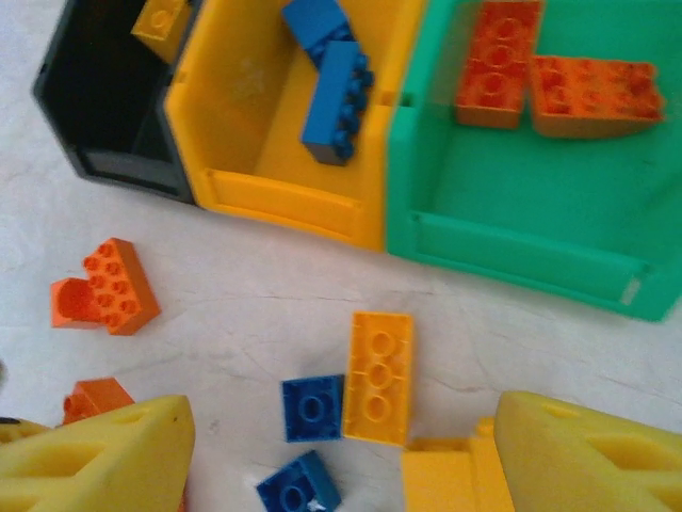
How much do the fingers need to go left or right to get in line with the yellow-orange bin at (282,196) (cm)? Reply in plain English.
Probably 3.1 centimetres left.

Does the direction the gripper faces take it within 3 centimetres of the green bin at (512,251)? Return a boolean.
False

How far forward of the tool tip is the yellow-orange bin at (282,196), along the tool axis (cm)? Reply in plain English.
Estimated 14.7 centimetres.

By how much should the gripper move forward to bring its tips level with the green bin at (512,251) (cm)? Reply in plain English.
That'd be 9.6 centimetres.

